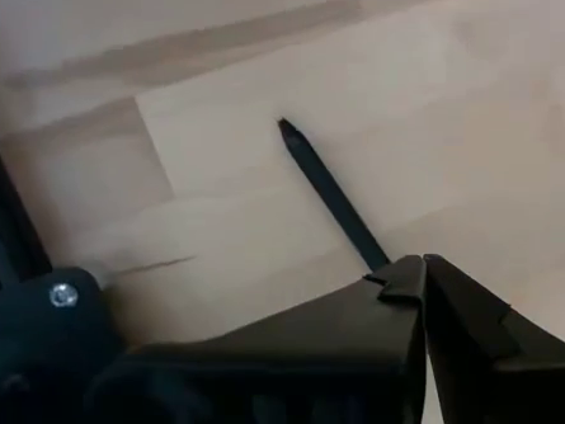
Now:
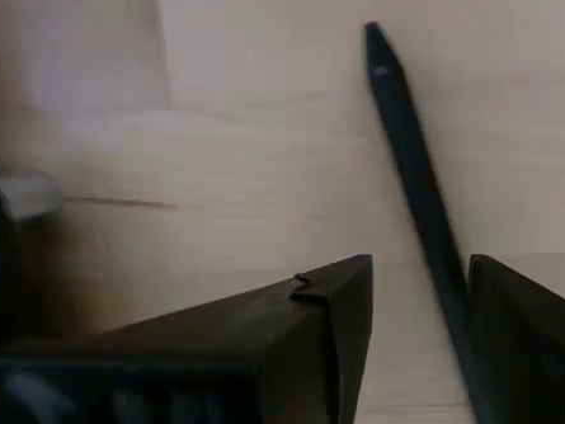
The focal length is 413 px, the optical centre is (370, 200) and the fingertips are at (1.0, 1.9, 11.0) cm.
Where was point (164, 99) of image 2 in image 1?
[167, 194]
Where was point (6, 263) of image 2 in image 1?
[105, 316]
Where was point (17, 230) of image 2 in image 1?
[105, 297]
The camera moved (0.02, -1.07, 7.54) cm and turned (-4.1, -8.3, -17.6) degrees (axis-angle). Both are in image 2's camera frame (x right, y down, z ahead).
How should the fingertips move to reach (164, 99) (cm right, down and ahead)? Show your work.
Match in image 1: (167, 194)
Lens distortion: small
With the camera's turn undone = (167, 194) rotated by (4.1, 8.3, 17.6) degrees = (250, 116)
Shift in x = 250 - 164 = 86 px
Pixels from centre = 250 - 370 = -120 px
Depth = (focal length * move right - pixels from centre * move ahead) / shift = (413 * 0.02 - (-120) * 7.54) / 86 = (8.26 - (-904.8)) / 86 = 913.06 / 86 = 10.6 cm
Right of the camera = (x - centre x) * depth / focal length = (164 - 370) * 10.6 / 413 = -5.3 cm
Down from the camera = (y - centre y) * depth / focal length = (99 - 200) * 10.6 / 413 = -2.6 cm
From the fingertips = (right, down, depth) - fingertips = (-5.3, -2.6, 10.6) - (1.0, 1.9, 11.0) = (-6.3, -4.5, -0.4) cm
Is that point where the fingertips would close? no
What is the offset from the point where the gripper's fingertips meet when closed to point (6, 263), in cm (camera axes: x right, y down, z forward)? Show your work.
Match in image 1: (105, 316)
Lens distortion: small
With the camera's turn undone = (105, 316) rotated by (4.1, 8.3, 17.6) degrees = (168, 208)
Shift in x = 168 - 6 = 162 px
Pixels from centre = 168 - 370 = -202 px
Depth = (focal length * move right - pixels from centre * move ahead) / shift = (413 * 0.02 - (-202) * 7.54) / 162 = (8.26 - (-1523.08)) / 162 = 1531.34 / 162 = 9.5 cm
Right of the camera = (x - centre x) * depth / focal length = (6 - 370) * 9.5 / 413 = -8.4 cm
Down from the camera = (y - centre y) * depth / focal length = (263 - 200) * 9.5 / 413 = 1.4 cm
From the fingertips = (right, down, depth) - fingertips = (-8.4, 1.4, 9.5) - (1.0, 1.9, 11.0) = (-9.4, -0.5, -1.5) cm
Is that point where the fingertips would close? no
